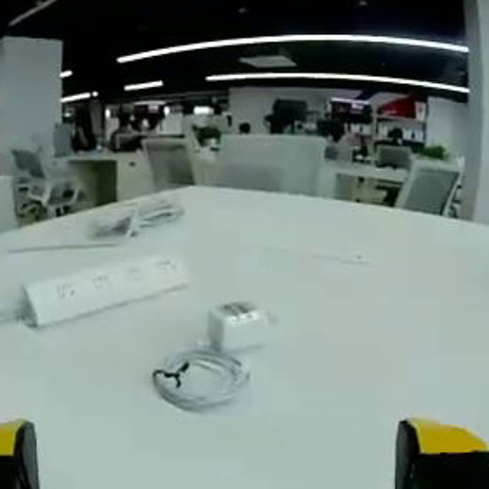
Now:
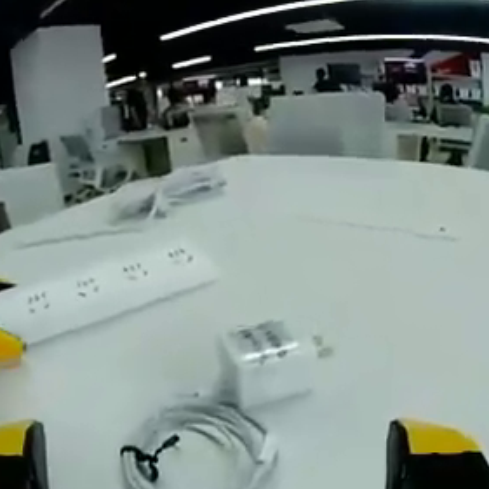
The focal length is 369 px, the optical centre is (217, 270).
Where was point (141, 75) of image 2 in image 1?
[94, 94]
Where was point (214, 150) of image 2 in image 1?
[163, 178]
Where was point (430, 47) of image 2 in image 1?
[378, 89]
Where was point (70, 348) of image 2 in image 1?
[92, 323]
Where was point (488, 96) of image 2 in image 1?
[430, 138]
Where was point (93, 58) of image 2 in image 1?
[51, 72]
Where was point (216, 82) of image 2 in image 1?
[165, 108]
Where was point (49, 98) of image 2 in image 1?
[5, 108]
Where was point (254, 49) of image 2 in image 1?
[206, 78]
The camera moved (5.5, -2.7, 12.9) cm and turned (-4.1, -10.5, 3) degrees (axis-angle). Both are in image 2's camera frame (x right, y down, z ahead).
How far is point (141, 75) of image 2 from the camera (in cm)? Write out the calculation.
In image 1: (94, 94)
Lens distortion: too large to triangulate
Depth ~ 518.1 cm
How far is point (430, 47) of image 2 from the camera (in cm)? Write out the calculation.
In image 1: (378, 89)
Lens distortion: too large to triangulate
Depth ~ 414.1 cm
